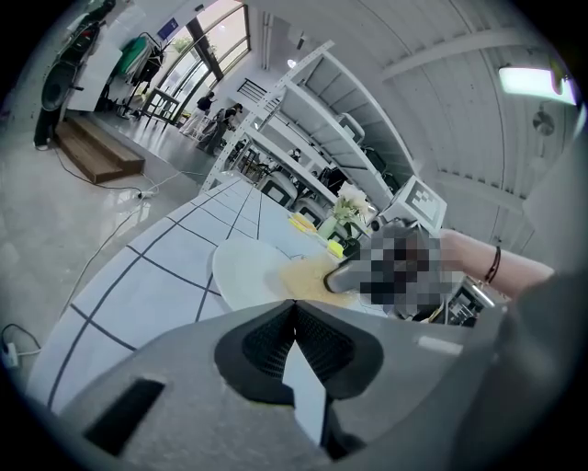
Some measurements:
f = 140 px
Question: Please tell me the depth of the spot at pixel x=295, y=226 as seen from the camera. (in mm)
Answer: 531 millimeters

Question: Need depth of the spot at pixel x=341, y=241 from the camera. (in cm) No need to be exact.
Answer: 157 centimeters

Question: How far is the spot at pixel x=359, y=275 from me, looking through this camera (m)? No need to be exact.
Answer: 0.14 meters

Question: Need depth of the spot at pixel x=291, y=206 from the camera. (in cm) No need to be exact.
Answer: 132 centimeters

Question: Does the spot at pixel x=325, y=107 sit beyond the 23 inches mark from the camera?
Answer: Yes

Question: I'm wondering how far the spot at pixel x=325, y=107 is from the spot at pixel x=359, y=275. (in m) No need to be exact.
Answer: 1.83 meters

